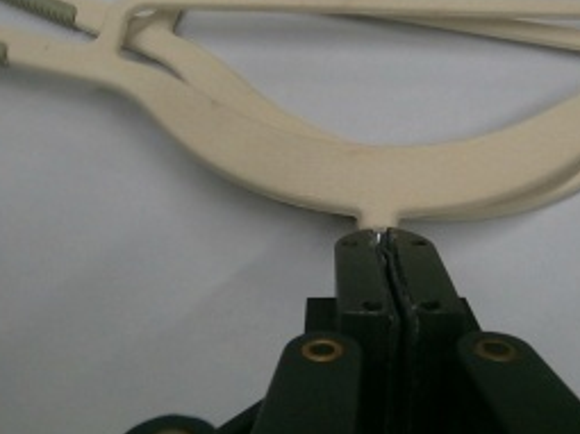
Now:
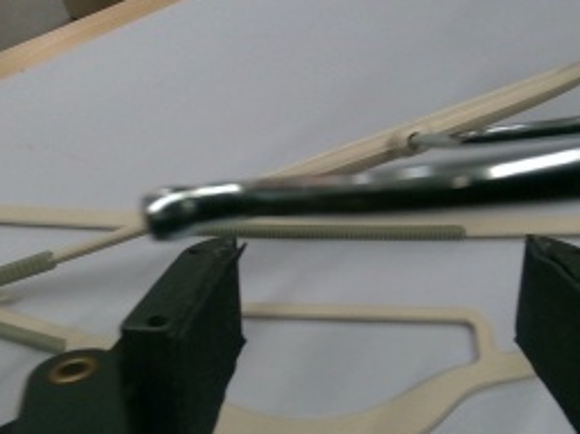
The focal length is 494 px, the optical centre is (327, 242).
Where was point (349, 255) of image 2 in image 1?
out of view
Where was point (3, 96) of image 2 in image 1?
out of view
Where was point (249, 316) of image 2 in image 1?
[331, 12]
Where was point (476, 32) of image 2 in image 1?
out of view
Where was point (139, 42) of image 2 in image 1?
out of view
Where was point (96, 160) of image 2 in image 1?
out of view
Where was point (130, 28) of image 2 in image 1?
out of view
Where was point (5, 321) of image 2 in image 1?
out of view
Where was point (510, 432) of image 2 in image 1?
out of view
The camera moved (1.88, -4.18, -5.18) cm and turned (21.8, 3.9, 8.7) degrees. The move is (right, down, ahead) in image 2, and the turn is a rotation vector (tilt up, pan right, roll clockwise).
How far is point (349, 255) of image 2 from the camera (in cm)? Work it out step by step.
Same point in image 1: out of view, so can't triangulate
Depth by eye ≈ 24.1 cm
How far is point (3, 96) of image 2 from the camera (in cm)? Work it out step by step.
Same point in image 1: out of view, so can't triangulate
Depth by eye ≈ 35.1 cm
